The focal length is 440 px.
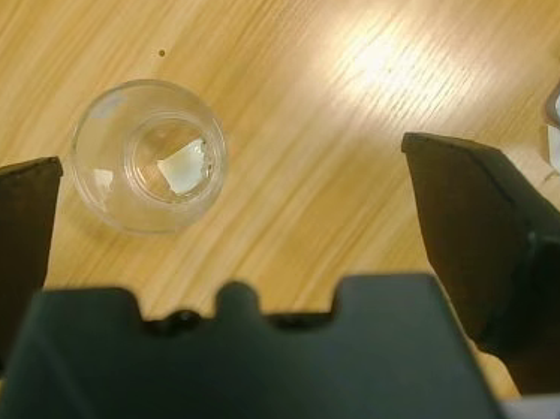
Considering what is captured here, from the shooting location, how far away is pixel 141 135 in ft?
0.892

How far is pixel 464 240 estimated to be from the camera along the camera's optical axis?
3.84 inches

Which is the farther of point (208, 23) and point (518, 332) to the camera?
point (208, 23)

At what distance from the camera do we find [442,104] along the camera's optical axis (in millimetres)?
287

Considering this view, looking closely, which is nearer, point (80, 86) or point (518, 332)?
point (518, 332)

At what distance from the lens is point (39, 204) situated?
0.103 meters

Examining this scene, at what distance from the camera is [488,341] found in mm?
91

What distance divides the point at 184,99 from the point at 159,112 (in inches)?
0.72

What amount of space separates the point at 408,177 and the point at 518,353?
8.36 inches

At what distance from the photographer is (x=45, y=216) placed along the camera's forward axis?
106 mm

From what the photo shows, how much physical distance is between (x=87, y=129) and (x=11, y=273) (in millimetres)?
197

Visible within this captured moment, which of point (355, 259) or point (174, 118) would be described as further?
point (355, 259)

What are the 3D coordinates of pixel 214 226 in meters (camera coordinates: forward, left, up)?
(0.284, 0.042, -0.011)

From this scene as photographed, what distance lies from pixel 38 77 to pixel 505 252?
0.278m

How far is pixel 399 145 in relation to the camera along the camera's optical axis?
0.288 metres

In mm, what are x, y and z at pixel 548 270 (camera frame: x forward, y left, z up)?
(79, -44, -10)

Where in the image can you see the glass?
[148, 156]

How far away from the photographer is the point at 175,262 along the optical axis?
0.284m
